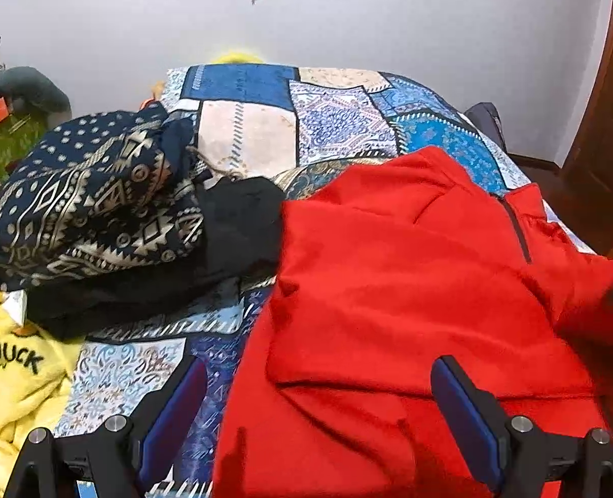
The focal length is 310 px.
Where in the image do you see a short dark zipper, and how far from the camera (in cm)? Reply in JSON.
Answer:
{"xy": [518, 228], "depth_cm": 31.6}

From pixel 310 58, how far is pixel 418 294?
1267 millimetres

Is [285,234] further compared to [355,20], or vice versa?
[355,20]

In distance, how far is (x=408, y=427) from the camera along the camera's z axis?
151mm

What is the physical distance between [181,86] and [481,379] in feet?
1.91

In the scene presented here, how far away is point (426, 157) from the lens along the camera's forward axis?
35.7 centimetres

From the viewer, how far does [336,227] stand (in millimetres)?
283

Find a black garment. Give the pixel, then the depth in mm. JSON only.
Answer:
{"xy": [227, 238], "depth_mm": 266}

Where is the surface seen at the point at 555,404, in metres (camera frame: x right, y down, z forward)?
(0.183, 0.110, 0.151)

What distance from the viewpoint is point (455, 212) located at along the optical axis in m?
0.31

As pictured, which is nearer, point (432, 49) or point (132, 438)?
point (132, 438)

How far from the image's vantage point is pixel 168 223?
222mm

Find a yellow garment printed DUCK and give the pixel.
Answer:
[14, 369]

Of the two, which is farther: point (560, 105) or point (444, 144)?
point (560, 105)

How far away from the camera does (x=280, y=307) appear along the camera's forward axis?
22.0cm

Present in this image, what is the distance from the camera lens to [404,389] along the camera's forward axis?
0.17m

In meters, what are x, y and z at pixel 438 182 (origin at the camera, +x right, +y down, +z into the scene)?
(0.152, -0.080, 0.335)

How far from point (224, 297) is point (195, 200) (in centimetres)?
10.8

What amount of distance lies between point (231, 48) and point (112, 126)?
41.48 inches

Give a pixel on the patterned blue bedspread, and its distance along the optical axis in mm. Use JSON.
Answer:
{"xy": [344, 100], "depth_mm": 579}

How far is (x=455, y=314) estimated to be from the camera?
217 millimetres

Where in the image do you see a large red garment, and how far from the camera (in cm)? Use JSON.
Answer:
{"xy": [394, 304], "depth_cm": 21.9}
